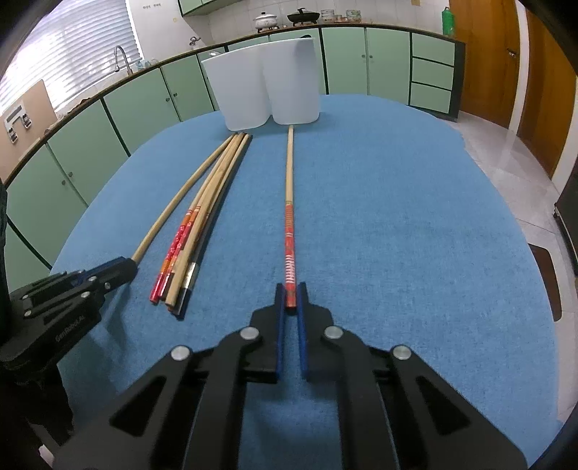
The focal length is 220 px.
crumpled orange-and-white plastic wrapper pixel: No crumpled orange-and-white plastic wrapper in view
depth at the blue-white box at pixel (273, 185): Not in frame
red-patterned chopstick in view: Y
